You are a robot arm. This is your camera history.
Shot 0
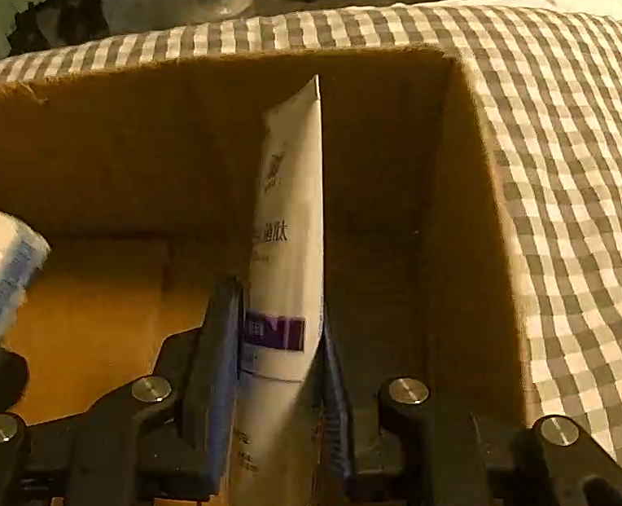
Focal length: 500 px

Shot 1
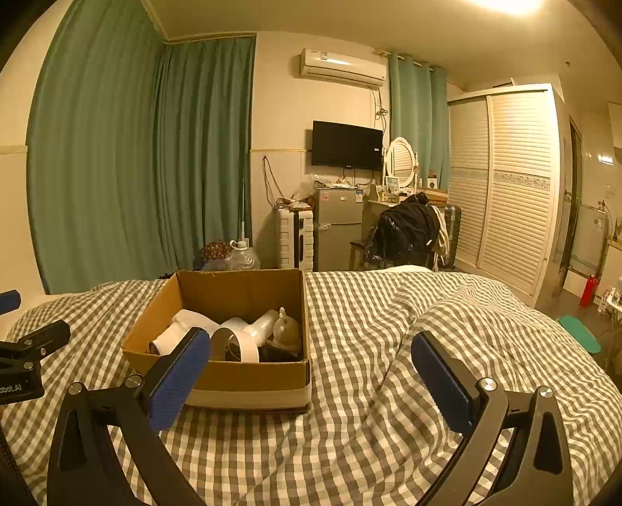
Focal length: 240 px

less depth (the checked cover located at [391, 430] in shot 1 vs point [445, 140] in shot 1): The checked cover located at [391, 430] in shot 1.
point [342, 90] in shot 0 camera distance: 5.8 inches.
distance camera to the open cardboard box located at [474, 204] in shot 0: 5.1 inches.
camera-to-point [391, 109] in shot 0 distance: 6.0 inches.
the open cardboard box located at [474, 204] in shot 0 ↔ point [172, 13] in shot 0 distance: 59.3 inches.
